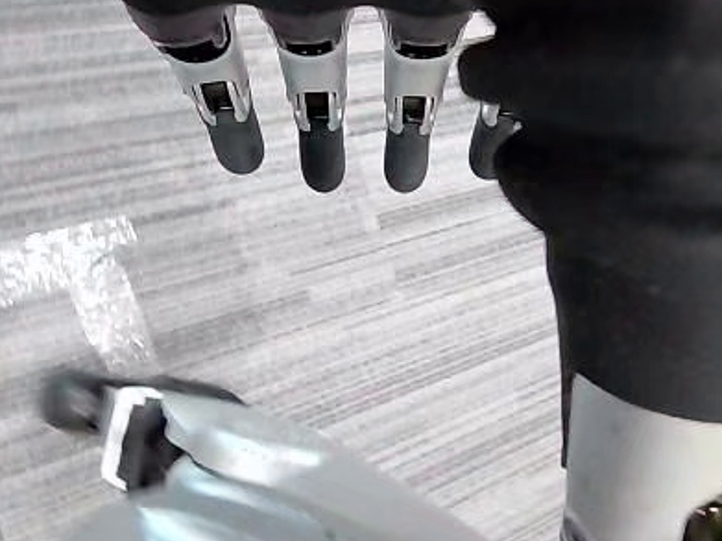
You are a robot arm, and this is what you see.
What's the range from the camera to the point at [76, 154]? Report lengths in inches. 21
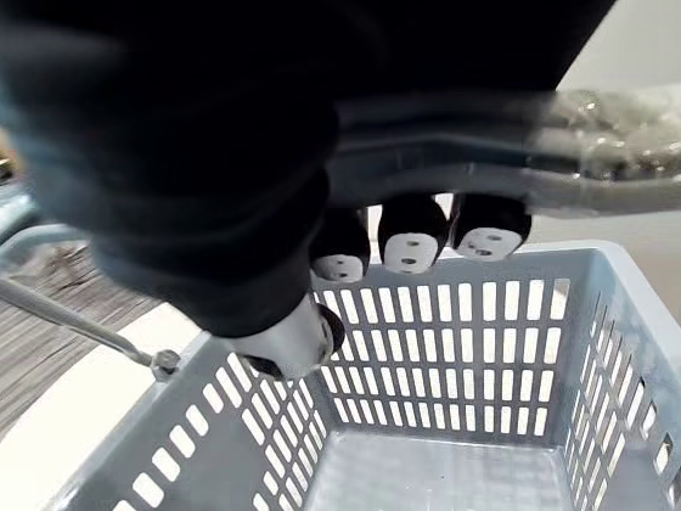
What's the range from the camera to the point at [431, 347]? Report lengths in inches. 11
